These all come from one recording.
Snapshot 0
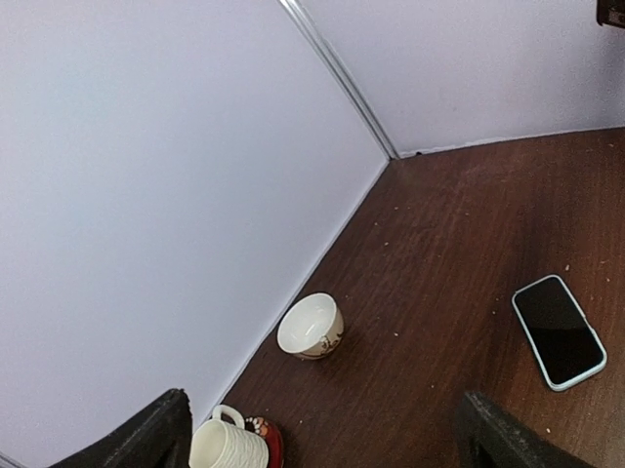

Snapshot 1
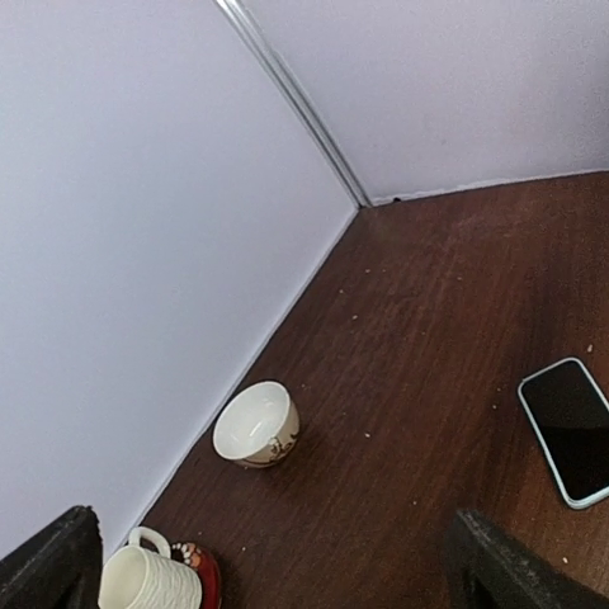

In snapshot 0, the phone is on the right.
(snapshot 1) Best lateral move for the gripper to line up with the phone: right.
